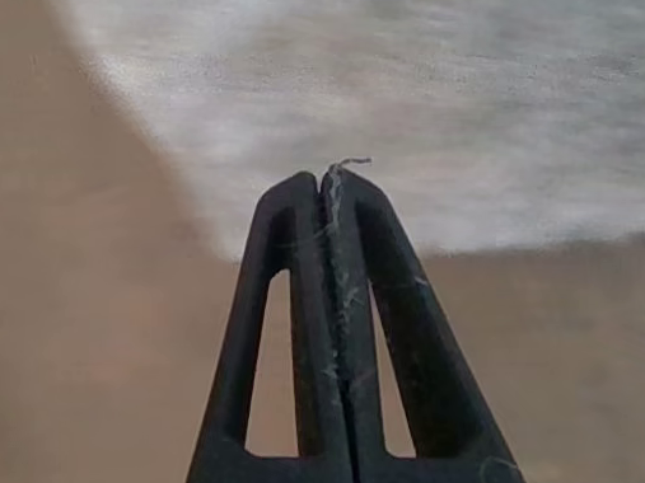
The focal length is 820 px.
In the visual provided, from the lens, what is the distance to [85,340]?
1.470 ft

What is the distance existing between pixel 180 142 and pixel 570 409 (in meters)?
0.184

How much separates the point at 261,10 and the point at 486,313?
13.2 centimetres

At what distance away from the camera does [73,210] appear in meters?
0.413

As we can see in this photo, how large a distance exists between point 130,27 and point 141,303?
0.463ft

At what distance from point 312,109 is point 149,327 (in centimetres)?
17.1

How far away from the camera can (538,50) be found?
0.772 ft

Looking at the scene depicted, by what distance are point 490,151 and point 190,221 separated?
6.00 inches

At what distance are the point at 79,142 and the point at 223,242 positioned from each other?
0.316 feet

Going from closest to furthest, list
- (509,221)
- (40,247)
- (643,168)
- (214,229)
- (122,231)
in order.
1. (643,168)
2. (509,221)
3. (214,229)
4. (122,231)
5. (40,247)

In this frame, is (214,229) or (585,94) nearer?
(585,94)

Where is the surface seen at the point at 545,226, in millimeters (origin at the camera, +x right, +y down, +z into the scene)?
(67, -5, 259)

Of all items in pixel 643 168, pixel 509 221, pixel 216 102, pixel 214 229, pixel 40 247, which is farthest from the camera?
pixel 40 247

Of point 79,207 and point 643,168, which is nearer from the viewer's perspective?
point 643,168

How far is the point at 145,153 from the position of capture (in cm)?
36.0

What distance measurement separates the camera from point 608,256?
25.6 centimetres

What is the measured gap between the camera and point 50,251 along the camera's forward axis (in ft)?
1.437

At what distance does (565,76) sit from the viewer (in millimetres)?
234

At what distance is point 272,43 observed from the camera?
290 millimetres

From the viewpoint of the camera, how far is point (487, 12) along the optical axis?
0.239 meters

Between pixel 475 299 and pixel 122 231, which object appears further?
pixel 122 231

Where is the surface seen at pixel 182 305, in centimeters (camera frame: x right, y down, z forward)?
(-6.8, 3.1, 38.8)

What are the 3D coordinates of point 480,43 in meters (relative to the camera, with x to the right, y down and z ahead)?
(0.045, -0.058, 0.245)
